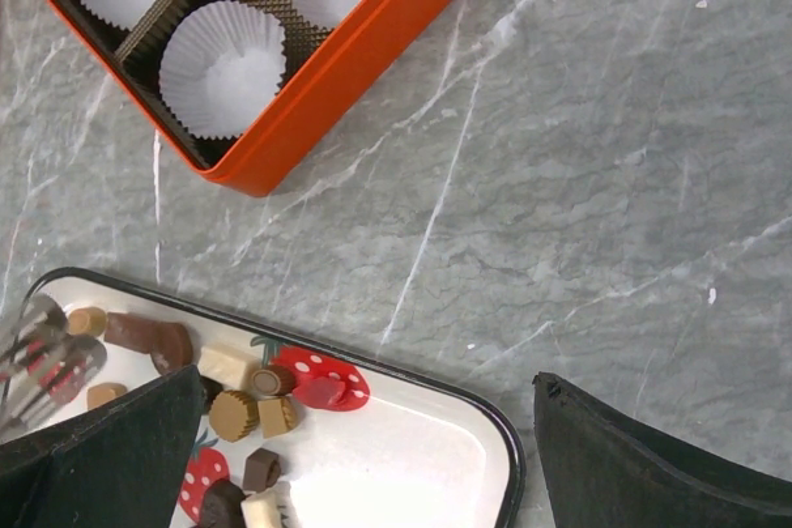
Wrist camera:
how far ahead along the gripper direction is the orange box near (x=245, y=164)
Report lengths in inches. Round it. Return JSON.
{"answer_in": 7}

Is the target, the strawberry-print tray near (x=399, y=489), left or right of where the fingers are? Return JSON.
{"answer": "right"}

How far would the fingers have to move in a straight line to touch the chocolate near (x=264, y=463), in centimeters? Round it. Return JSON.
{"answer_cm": 22}

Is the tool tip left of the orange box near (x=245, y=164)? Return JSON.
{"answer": false}

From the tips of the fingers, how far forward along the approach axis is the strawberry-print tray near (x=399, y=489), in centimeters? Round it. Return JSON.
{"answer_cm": 5}

